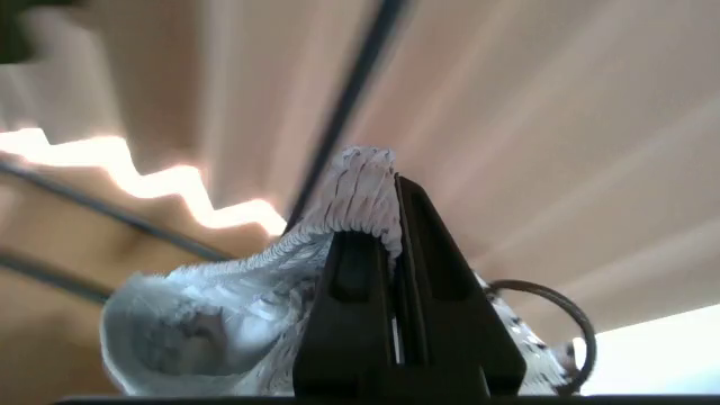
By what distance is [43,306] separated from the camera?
0.616m

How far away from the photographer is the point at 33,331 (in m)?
0.597

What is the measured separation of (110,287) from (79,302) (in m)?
0.051

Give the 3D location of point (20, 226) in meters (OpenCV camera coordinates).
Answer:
(-0.612, 0.042, 0.651)

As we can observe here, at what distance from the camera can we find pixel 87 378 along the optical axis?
1.966ft

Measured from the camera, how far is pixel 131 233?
2.348 ft

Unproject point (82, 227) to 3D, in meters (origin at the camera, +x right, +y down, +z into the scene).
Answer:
(-0.527, 0.046, 0.688)

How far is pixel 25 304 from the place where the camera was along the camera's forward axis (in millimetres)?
608

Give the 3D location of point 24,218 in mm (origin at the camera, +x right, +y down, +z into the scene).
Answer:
(-613, 28, 658)

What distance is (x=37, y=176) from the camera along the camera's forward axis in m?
0.692

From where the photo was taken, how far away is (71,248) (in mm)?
667

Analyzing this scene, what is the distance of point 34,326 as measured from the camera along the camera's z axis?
600 mm

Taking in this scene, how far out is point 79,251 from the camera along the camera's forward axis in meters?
0.670
